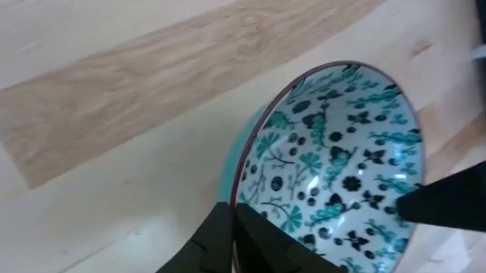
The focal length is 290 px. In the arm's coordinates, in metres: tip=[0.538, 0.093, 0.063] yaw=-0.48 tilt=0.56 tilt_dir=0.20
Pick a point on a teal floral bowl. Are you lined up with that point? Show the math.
Teal floral bowl: at (324, 163)
Where the gripper would land: (172, 195)
Gap right in the picture ≈ 0.085 m
Gap up in the picture ≈ 0.019 m
Picture right, in the arm's axes = (cos(yaw), sin(yaw)) = (cos(-0.48), sin(-0.48)) = (0.887, -0.462)
Picture up, in the arm's axes = (-sin(yaw), cos(yaw)) = (0.462, 0.887)
Move = gap right × picture right + gap up × picture up = 0.085 × (0.887, -0.462) + 0.019 × (0.462, 0.887) = (0.084, -0.022) m
Target = tip + move = (0.538, 0.093) + (0.084, -0.022) = (0.622, 0.071) m
Length of the move = √(0.084² + (-0.022)²) = 0.087 m
Lined up (within 0.02 m)? 0.087 ≥ 0.02, so no
